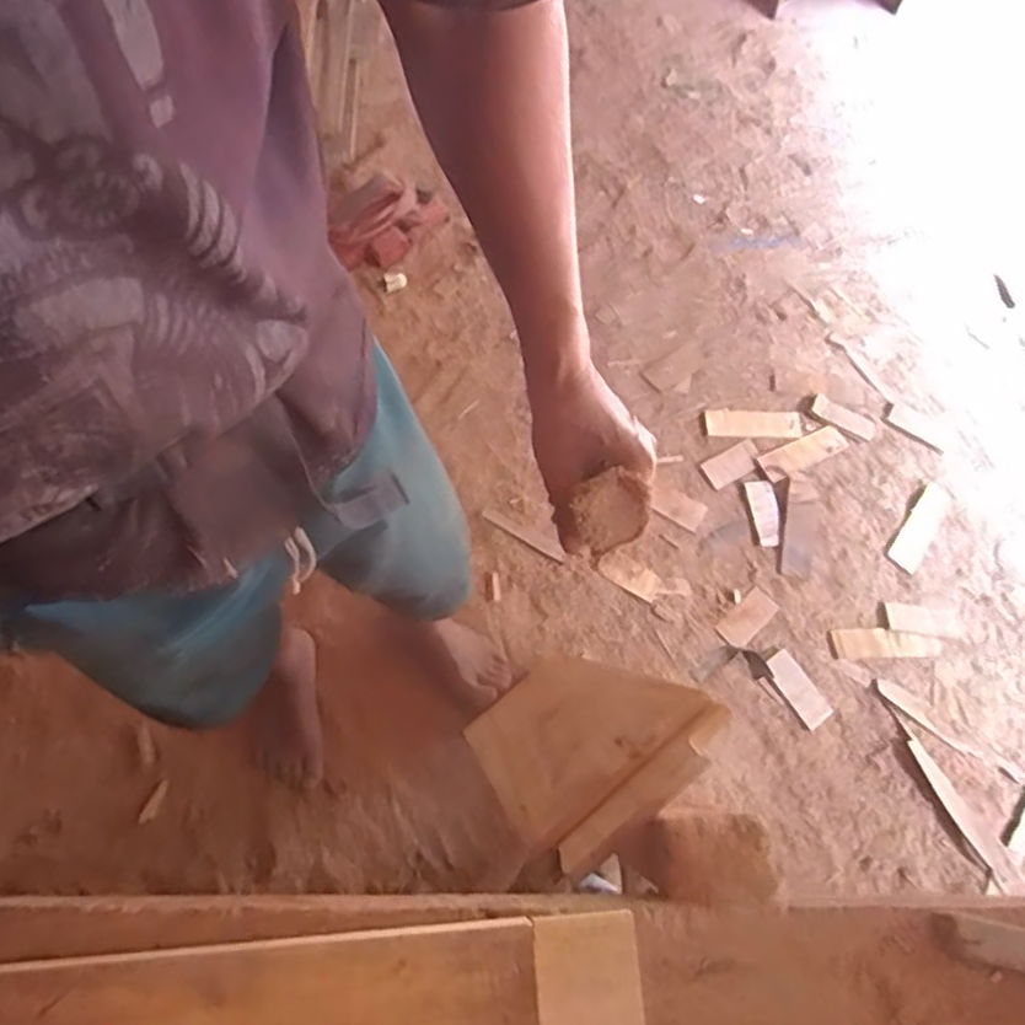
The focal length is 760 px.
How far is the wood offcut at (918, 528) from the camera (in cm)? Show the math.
Edges: (942, 487), (898, 567)
True size: about 16.8 cm
Size in the image = sqrt((942 - 898)^2 + (567 - 487)^2) = 91 px
Depth = focal length * true size / size in the image = 760 * 16.8 / 91 = 140.3 cm
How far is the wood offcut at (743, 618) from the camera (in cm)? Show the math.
Edges: (768, 596), (724, 642)
True size: about 10.9 cm
Size in the image = sqrt((768 - 724)^2 + (642 - 596)^2) = 64 px
Depth = focal length * true size / size in the image = 760 * 10.9 / 64 = 129.4 cm
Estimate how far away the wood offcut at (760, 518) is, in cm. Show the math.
Edges: (755, 480), (774, 548)
True size: about 12.8 cm
Size in the image = sqrt((774 - 755)^2 + (548 - 480)^2) = 71 px
Depth = focal length * true size / size in the image = 760 * 12.8 / 71 = 137.0 cm
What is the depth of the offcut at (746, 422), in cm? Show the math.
Edges: (703, 423), (801, 425)
True size: about 18.7 cm
Size in the image = sqrt((801 - 703)^2 + (425 - 423)^2) = 98 px
Depth = focal length * true size / size in the image = 760 * 18.7 / 98 = 145.0 cm
